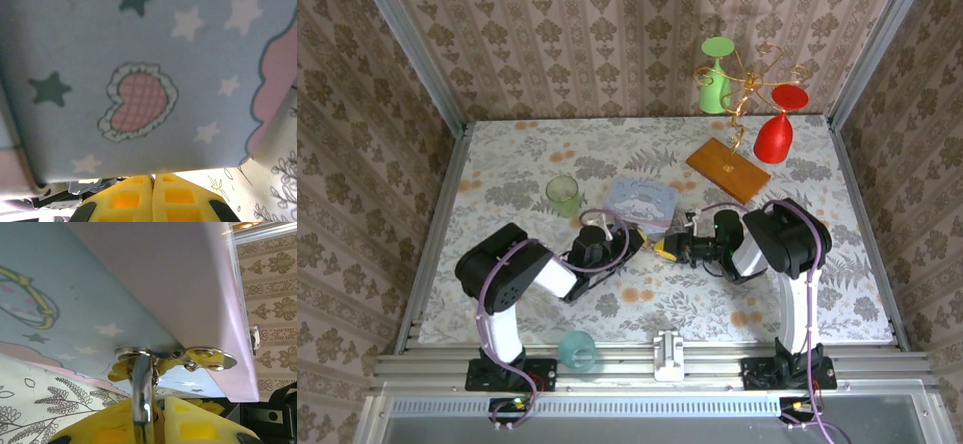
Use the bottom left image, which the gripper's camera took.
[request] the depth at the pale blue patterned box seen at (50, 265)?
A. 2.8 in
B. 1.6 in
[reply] B. 1.6 in
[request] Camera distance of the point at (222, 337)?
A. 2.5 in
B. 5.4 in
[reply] A. 2.5 in
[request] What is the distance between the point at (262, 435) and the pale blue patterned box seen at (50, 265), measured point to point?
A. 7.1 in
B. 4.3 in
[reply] A. 7.1 in
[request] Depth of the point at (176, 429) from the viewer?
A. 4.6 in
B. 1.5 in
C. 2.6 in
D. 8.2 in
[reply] C. 2.6 in
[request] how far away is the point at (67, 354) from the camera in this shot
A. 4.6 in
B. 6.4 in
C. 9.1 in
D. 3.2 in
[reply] D. 3.2 in
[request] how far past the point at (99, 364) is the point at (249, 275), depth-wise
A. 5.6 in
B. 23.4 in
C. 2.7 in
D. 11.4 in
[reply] B. 23.4 in
